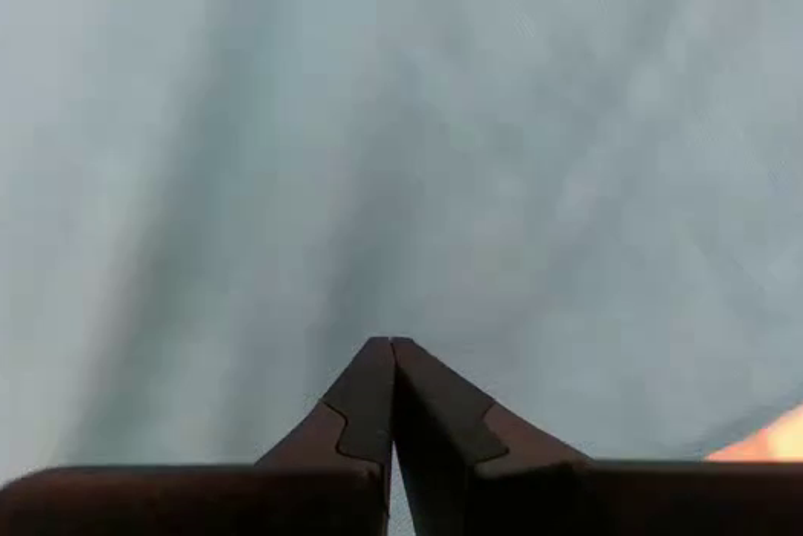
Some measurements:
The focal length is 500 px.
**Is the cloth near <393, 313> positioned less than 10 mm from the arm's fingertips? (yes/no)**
no

